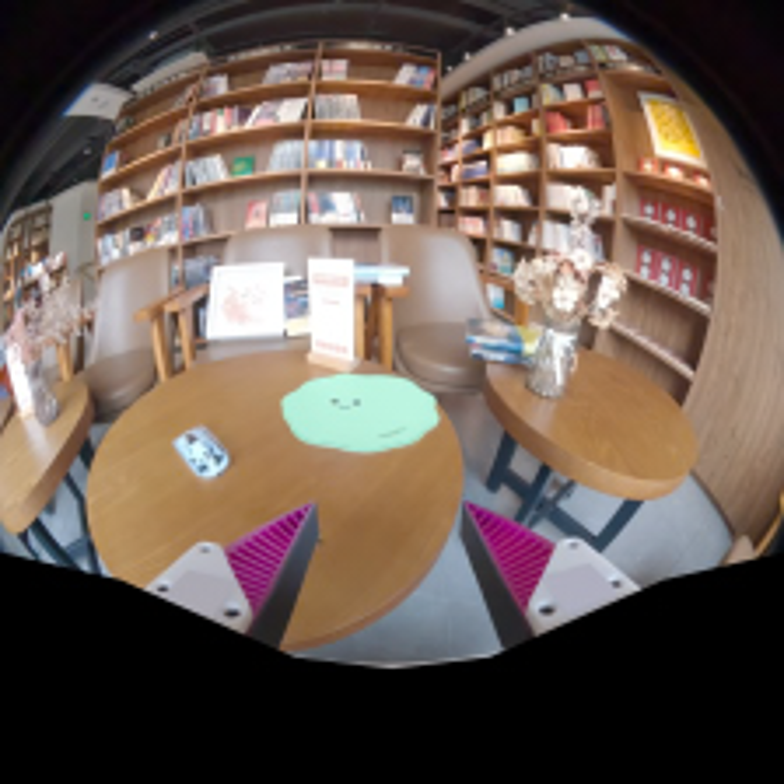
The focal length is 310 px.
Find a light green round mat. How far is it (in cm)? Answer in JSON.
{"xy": [362, 414], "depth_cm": 47.4}
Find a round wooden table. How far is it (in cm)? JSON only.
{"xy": [211, 526], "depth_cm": 26.8}
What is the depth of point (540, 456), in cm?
46.5
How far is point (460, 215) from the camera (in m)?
3.436
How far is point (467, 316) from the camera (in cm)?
129.9
